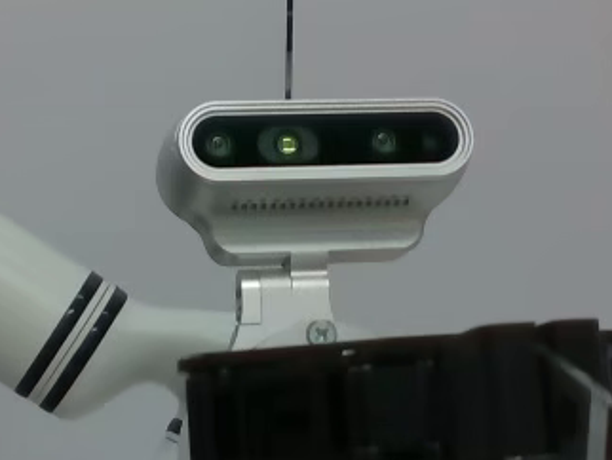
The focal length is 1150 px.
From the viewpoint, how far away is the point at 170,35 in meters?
0.781

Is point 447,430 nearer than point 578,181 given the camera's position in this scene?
Yes

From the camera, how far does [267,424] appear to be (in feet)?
1.073

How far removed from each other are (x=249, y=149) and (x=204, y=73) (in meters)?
0.396

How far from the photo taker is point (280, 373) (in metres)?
0.329

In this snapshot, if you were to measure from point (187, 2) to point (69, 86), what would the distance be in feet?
0.320

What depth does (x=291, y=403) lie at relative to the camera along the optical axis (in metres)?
0.327

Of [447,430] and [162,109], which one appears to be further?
[162,109]

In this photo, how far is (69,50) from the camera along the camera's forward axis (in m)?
0.777

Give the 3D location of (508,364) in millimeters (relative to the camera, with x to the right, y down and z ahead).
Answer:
(56, 38, 324)

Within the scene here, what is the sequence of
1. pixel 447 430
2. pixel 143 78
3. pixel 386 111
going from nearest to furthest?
pixel 447 430
pixel 386 111
pixel 143 78

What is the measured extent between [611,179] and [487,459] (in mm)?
521

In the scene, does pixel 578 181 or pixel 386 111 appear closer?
pixel 386 111

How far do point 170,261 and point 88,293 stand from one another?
0.345 metres

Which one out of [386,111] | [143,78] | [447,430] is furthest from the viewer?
[143,78]

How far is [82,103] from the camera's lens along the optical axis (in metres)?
0.782

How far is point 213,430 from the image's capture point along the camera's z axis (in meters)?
0.327

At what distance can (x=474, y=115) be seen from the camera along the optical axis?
801 millimetres

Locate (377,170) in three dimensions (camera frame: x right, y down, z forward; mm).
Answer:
(25, -21, 407)

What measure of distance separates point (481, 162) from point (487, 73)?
60 millimetres

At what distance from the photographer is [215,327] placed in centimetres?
46.8

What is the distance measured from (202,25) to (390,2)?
0.418 feet

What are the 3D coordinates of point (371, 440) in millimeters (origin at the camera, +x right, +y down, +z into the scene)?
(19, 60, 325)
